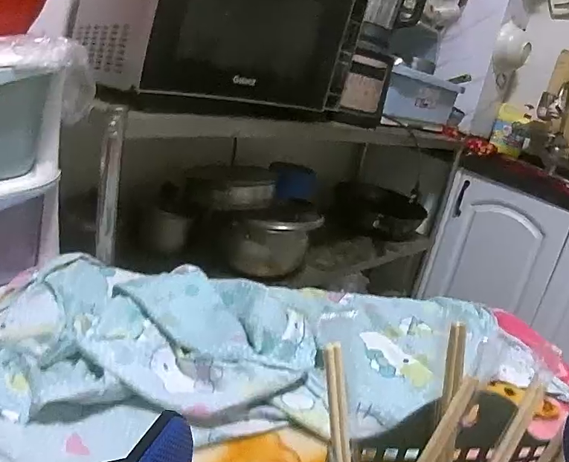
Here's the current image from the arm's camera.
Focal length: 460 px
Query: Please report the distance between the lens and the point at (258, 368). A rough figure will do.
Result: roughly 42 cm
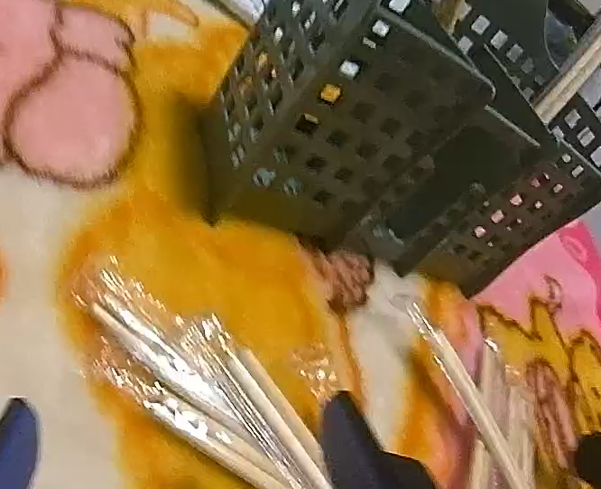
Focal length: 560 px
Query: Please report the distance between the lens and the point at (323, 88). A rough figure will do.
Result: roughly 18 cm
